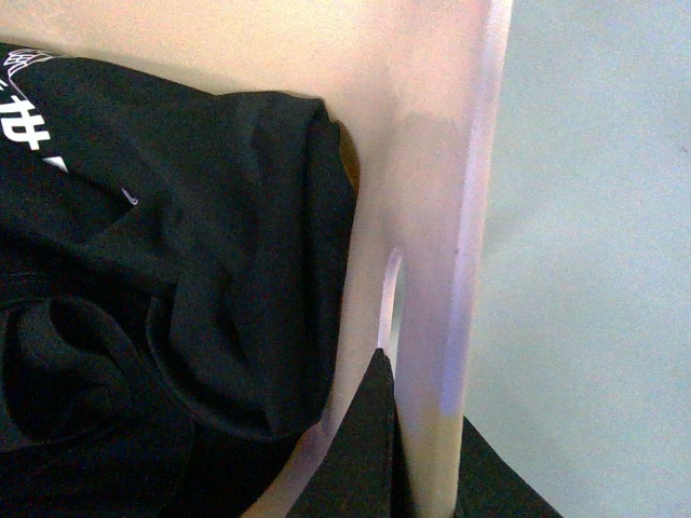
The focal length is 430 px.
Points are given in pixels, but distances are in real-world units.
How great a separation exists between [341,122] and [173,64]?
0.289ft

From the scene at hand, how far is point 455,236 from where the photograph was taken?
66mm

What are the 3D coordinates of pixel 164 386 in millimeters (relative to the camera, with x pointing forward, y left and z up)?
(202, 85, -58)

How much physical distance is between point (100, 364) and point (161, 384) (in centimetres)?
3.1

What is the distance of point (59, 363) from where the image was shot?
0.649 feet

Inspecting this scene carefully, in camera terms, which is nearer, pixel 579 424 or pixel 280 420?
pixel 280 420

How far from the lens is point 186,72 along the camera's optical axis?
0.687 ft

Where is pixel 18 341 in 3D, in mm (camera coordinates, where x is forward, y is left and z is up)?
(190, 146, -35)

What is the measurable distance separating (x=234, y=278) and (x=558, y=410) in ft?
0.854

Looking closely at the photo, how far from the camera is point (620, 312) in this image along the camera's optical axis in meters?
0.321

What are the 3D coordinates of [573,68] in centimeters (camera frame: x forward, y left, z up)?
(32.5, -17.4, 15.0)

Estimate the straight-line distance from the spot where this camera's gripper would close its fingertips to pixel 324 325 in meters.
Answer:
0.084

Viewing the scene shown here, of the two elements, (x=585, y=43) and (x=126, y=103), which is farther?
(x=585, y=43)

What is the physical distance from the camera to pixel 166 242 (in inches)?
7.89

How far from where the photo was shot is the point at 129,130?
0.196 m

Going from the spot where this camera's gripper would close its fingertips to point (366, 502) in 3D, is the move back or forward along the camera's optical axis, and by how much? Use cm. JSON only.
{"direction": "back", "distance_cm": 4.1}

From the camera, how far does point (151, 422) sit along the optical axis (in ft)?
0.672

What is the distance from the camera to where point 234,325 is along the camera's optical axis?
7.44 inches

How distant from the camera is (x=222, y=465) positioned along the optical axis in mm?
203

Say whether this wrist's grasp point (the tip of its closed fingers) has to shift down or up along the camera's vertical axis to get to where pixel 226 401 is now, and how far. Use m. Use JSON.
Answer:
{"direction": "down", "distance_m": 0.039}

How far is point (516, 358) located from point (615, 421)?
3.55 inches

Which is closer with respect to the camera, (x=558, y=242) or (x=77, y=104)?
(x=77, y=104)

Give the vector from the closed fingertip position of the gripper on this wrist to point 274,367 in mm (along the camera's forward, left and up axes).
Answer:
(79, 38, -21)

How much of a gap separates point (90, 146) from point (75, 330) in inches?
3.51
